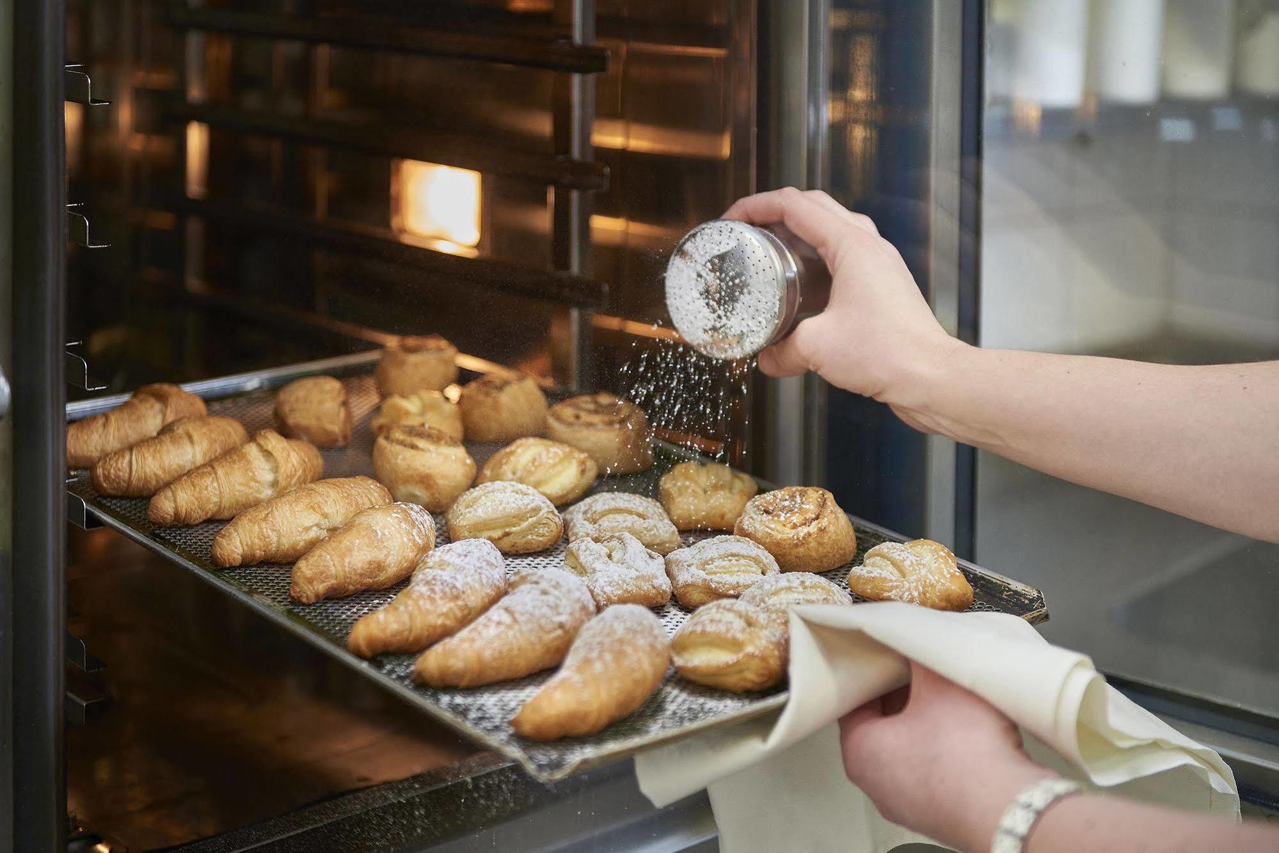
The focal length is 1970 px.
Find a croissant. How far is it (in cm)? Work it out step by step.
Location: (237, 480)
Edges: (147, 514), (317, 450)
Size in pixels = √((317 − 147)² + (514 − 450)²) = 182 px
Physical size ≈ 11.3 cm
Depth = focal length × physical size ÷ size in pixels = 1970 × 11.3 ÷ 182 = 122.3 cm
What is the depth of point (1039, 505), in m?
1.246
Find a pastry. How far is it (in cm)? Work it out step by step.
Location: (294, 521)
Edges: (212, 555), (381, 485)
Size in pixels = √((381 − 212)² + (555 − 485)²) = 183 px
Physical size ≈ 10.7 cm
Depth = focal length × physical size ÷ size in pixels = 1970 × 10.7 ÷ 183 = 115.2 cm
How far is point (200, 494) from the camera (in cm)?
119.8
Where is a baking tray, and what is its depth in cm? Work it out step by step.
Location: (397, 668)
Edges: (66, 484), (1034, 622)
Size in pixels = √((1034 − 66)² + (622 − 484)²) = 978 px
Physical size ≈ 53.7 cm
Depth = focal length × physical size ÷ size in pixels = 1970 × 53.7 ÷ 978 = 108.2 cm
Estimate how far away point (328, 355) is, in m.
1.543
